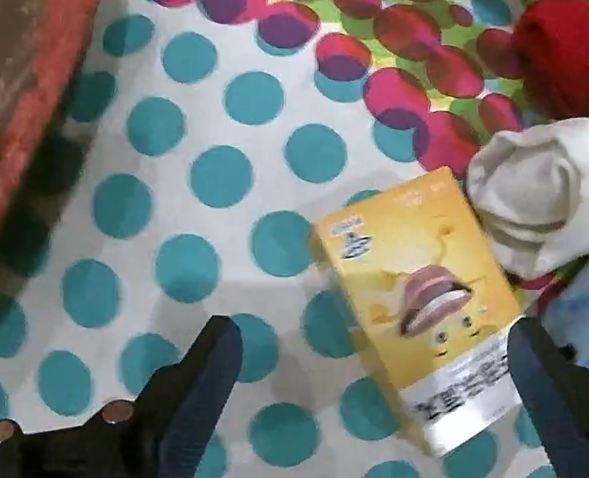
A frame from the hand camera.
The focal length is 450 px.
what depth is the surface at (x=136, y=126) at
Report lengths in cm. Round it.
17 cm
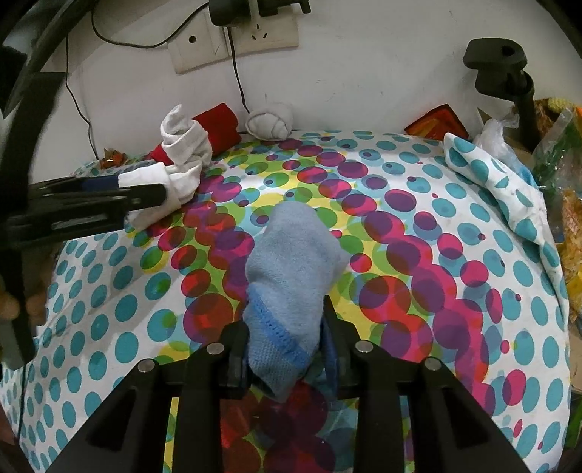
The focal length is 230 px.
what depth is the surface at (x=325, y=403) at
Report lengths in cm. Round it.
9 cm
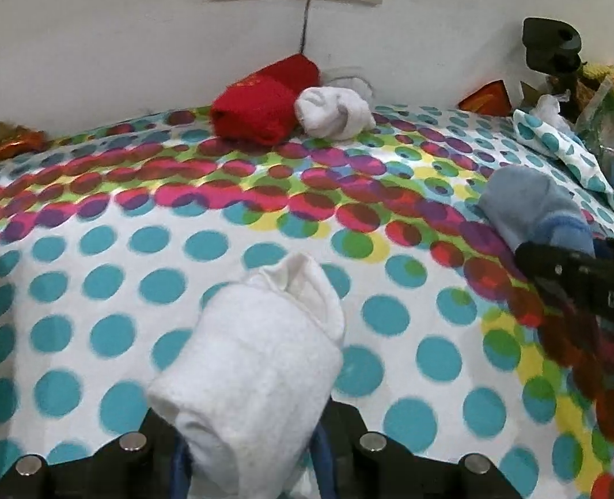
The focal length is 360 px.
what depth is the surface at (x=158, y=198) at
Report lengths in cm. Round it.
22 cm
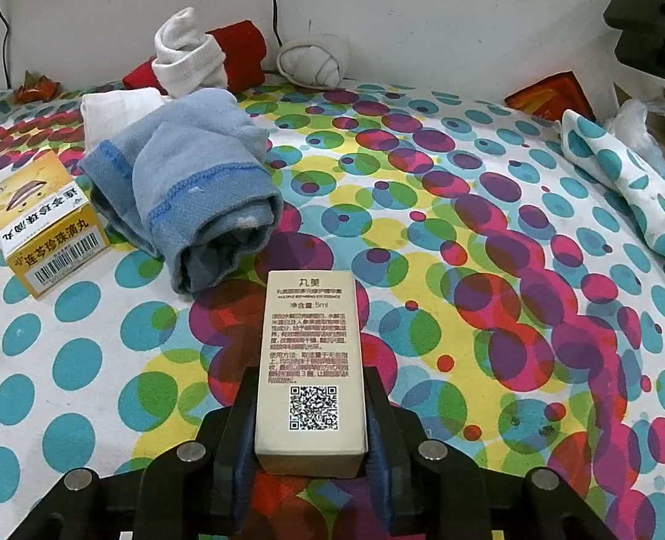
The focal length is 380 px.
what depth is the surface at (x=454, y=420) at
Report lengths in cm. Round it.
13 cm
